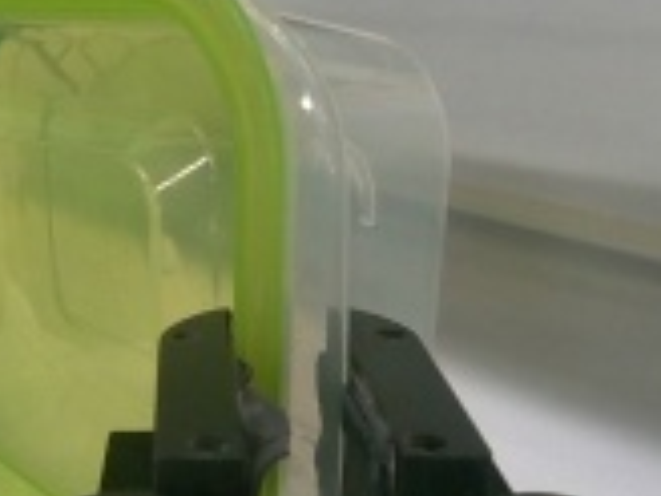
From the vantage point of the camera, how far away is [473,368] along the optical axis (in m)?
0.238

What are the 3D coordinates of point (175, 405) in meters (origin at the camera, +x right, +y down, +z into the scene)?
(-0.015, 0.015, 0.082)

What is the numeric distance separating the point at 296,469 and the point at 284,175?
32 millimetres

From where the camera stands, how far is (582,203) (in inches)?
9.57

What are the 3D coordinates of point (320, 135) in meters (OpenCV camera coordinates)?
(-0.001, -0.011, 0.092)

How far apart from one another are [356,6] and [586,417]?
198 millimetres

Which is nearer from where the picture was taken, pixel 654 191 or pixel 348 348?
pixel 348 348

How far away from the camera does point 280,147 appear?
0.090 metres

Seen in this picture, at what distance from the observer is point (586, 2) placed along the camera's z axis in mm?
295

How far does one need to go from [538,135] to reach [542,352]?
6.8 cm

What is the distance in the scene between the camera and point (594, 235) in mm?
246

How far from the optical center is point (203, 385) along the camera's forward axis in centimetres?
8.7

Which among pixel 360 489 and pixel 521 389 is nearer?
pixel 360 489

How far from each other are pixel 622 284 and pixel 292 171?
16.7cm

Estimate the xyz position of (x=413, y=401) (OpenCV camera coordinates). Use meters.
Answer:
(0.008, 0.015, 0.086)

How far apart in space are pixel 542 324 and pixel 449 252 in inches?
1.62

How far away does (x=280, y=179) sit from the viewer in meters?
0.090

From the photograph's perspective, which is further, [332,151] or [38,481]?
[38,481]

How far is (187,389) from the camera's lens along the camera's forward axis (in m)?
0.086

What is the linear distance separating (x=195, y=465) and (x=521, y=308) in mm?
182

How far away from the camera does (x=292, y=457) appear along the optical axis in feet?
0.308
